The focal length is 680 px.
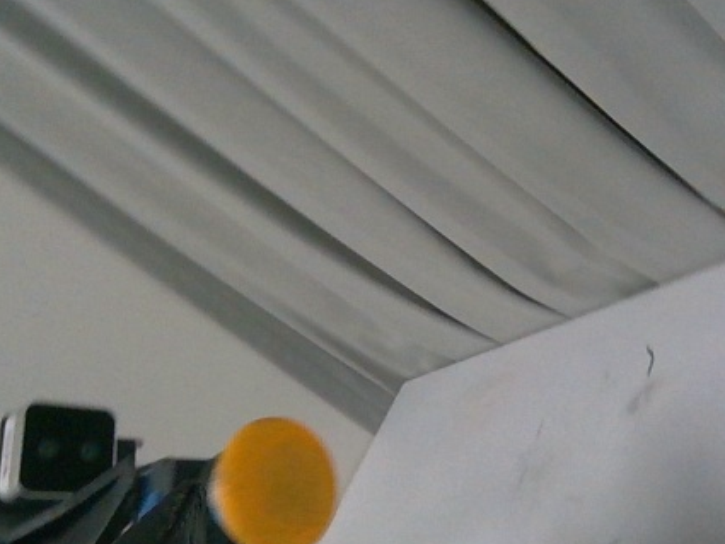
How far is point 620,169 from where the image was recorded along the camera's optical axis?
19.56 inches

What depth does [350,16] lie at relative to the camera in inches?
19.21

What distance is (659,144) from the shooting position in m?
0.46

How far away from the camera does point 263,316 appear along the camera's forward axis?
979 millimetres

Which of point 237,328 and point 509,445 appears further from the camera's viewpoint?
point 237,328

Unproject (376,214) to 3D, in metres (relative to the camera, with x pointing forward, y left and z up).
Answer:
(0.676, -0.014, 0.056)

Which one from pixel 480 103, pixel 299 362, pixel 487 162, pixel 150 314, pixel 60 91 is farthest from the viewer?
pixel 299 362

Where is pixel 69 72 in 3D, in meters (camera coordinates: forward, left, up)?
(0.703, 0.289, 0.196)

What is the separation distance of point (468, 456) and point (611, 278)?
240mm

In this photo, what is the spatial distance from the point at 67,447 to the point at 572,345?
19.71 inches

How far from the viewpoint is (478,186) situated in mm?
585

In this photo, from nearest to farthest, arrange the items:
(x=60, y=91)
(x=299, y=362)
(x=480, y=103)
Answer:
(x=480, y=103)
(x=60, y=91)
(x=299, y=362)

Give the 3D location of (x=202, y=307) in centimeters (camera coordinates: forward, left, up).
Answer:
(94.6, 21.9, -5.1)

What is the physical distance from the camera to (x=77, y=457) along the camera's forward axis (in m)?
0.30

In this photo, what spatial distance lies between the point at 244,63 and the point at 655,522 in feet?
1.54

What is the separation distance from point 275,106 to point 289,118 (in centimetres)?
1.5

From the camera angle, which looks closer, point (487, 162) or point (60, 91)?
point (487, 162)

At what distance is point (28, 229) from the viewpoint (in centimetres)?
88.0

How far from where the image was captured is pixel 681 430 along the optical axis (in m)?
0.46

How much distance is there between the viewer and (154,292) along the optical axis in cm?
92.4

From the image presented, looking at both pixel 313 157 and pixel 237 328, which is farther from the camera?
pixel 237 328

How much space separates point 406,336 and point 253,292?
0.23 m

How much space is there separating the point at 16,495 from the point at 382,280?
530 mm
